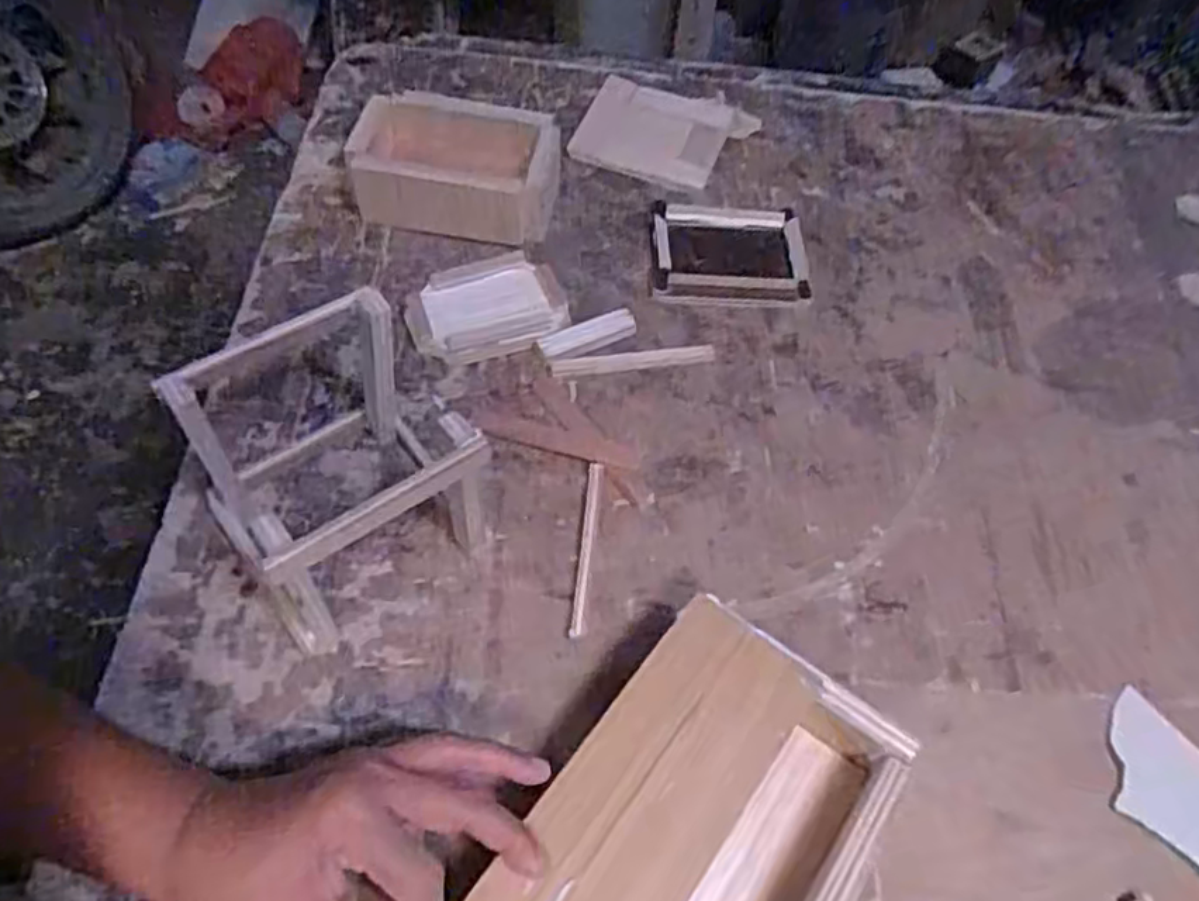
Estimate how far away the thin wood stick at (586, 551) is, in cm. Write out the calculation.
Edge pixels: (597, 462), (575, 638)
Real size ≈ 10.8 cm
Size in pixels = √((597 − 575)² + (638 − 462)²) = 177 px
Focal length ≈ 850 px
Depth = focal length × real size ÷ size in pixels = 850 × 10.8 ÷ 177 = 51.9 cm
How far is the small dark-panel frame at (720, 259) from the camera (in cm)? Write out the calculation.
Edge pixels: (650, 250), (808, 260)
Real size ≈ 12.4 cm
Size in pixels = √((808 − 650)² + (260 − 250)²) = 158 px
Depth = focal length × real size ÷ size in pixels = 850 × 12.4 ÷ 158 = 66.7 cm
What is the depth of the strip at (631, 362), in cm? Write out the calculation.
Edge pixels: (550, 370), (715, 351)
Real size ≈ 11.9 cm
Size in pixels = √((715 − 550)² + (370 − 351)²) = 166 px
Depth = focal length × real size ÷ size in pixels = 850 × 11.9 ÷ 166 = 60.9 cm
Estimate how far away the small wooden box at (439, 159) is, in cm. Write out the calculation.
Edge pixels: (344, 149), (559, 184)
Real size ≈ 17.0 cm
Size in pixels = √((559 − 344)² + (184 − 149)²) = 218 px
Depth = focal length × real size ÷ size in pixels = 850 × 17.0 ÷ 218 = 66.3 cm
